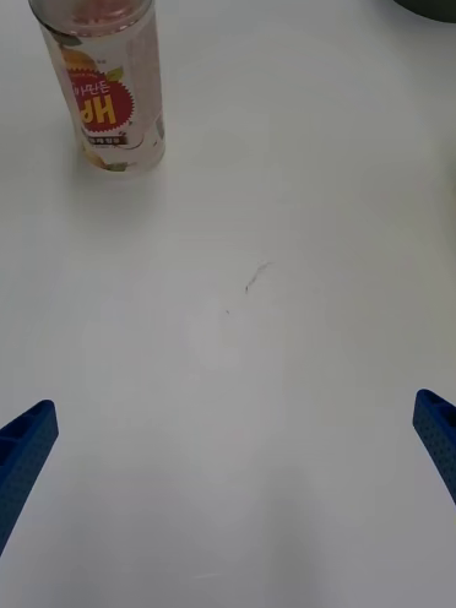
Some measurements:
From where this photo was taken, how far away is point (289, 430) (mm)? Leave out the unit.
328
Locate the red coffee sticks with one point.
not in the image
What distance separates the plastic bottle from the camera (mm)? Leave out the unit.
242
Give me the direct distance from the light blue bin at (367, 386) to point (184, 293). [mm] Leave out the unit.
not found
